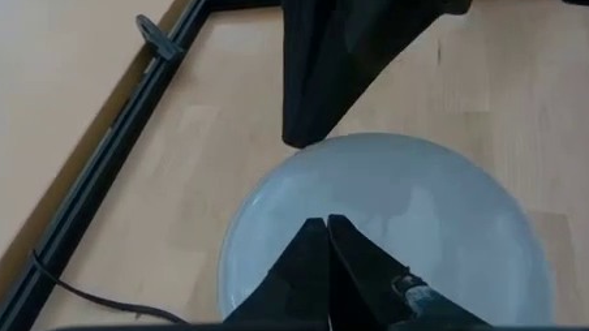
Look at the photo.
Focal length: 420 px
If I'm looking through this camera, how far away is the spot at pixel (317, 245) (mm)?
It's roughly 87 mm from the lens.
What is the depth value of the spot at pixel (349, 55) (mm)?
Depth: 127 mm.
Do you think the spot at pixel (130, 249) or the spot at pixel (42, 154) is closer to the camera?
Should be the spot at pixel (130, 249).
